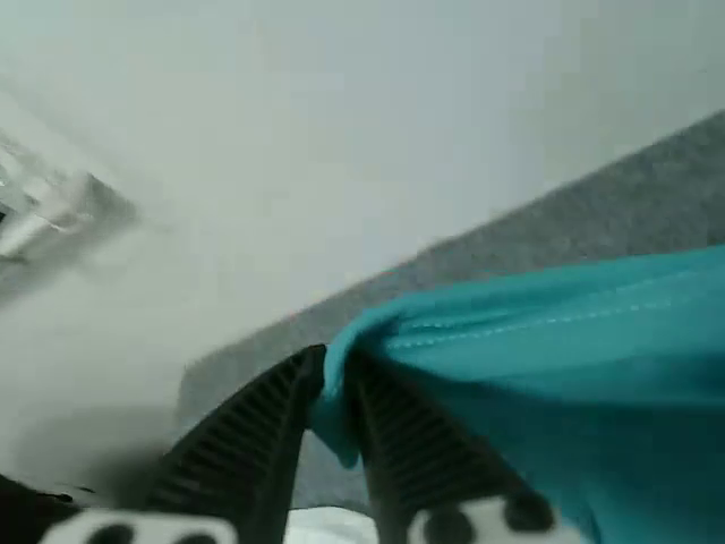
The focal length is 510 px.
### Guess how far the point at x=664, y=96 is from the lens. No need to be exact.
17 in

### Does the camera see the point at x=171, y=314 at a greater distance than the point at x=102, y=167? (Y/N)
Y

### Determine whether the point at x=192, y=22 is located at a distance greater than 7 in from the camera. (Y/N)
Y

### how much deeper in the frame is the point at x=427, y=279 than the point at x=255, y=41
No need to be exact.
7 in

